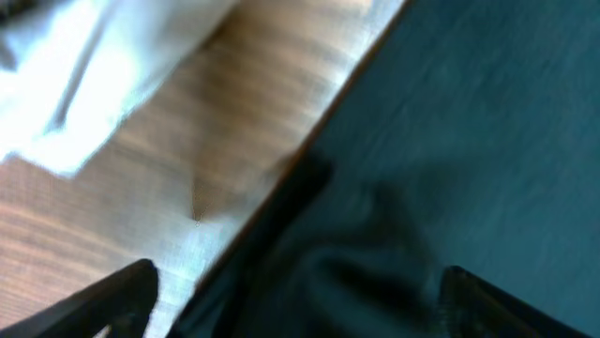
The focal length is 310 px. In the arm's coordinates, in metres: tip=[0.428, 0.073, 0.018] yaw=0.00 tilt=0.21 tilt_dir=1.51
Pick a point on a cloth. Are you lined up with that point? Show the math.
Cloth: pixel (92, 52)
Where the gripper would land: (297, 242)
Offset right in the picture ≈ -0.054 m
Offset up in the picture ≈ 0.066 m
Picture right, in the arm's axes = (cos(yaw), sin(yaw)) = (cos(0.00), sin(0.00)) = (1.000, 0.000)
Picture up, in the arm's axes = (-sin(yaw), cos(yaw)) = (0.000, 1.000)
Move = offset right · picture right + offset up · picture up = -0.054 · (1.000, 0.000) + 0.066 · (0.000, 1.000) = (-0.054, 0.066) m
Goal = tip + move = (0.428, 0.073) + (-0.054, 0.066) = (0.374, 0.139) m
Distance to move = √((-0.054)² + 0.066²) = 0.085 m
Lined up (within 0.02 m)? 0.085 ≥ 0.02, so no
